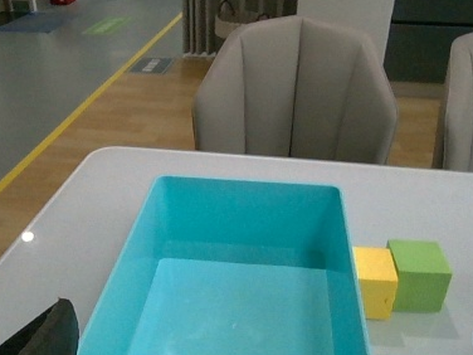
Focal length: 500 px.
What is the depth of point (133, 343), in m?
0.54
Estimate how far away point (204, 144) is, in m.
1.02
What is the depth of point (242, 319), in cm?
57.4
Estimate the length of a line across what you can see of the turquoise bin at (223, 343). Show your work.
Actual size: about 23.6 cm
Edge pixels: (98, 300), (365, 327)
Size in the image = sqrt((365 - 98)^2 + (327 - 300)^2) = 268 px
